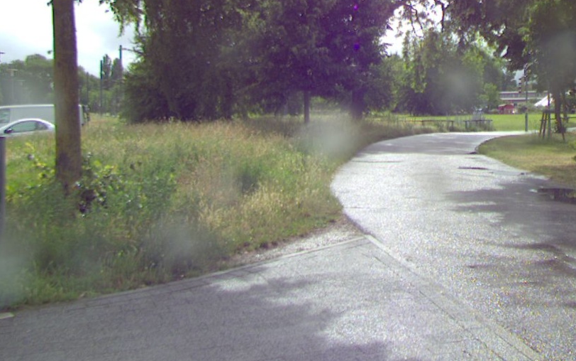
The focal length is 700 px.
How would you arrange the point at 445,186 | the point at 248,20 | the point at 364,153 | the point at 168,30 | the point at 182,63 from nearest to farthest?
1. the point at 445,186
2. the point at 364,153
3. the point at 248,20
4. the point at 168,30
5. the point at 182,63

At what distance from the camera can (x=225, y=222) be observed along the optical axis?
8298mm

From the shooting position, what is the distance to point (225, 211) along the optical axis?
882 centimetres

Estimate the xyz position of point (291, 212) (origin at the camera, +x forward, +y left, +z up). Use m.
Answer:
(9.07, -0.06, -0.38)

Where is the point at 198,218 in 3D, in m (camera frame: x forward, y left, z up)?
(8.09, 0.99, -0.40)

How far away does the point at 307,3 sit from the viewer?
86.1 feet

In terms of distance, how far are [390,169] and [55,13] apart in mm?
8241

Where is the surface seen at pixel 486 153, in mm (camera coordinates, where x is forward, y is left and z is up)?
(19975, -5776, 732)

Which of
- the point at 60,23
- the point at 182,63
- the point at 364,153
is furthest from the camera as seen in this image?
the point at 182,63

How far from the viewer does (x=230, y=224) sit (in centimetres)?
834

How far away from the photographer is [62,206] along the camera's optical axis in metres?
9.11

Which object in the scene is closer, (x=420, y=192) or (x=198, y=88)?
(x=420, y=192)

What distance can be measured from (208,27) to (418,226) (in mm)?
22691

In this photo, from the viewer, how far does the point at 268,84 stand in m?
26.3

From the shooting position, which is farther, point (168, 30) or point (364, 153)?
point (168, 30)

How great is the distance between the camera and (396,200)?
413 inches

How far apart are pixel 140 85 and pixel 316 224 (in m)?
27.5

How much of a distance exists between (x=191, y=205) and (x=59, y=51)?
8.95 feet

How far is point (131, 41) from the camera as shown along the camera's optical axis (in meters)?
35.0

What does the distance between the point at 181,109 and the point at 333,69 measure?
1094 centimetres

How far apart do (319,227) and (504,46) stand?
88.2 feet

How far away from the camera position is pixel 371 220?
8.70 m
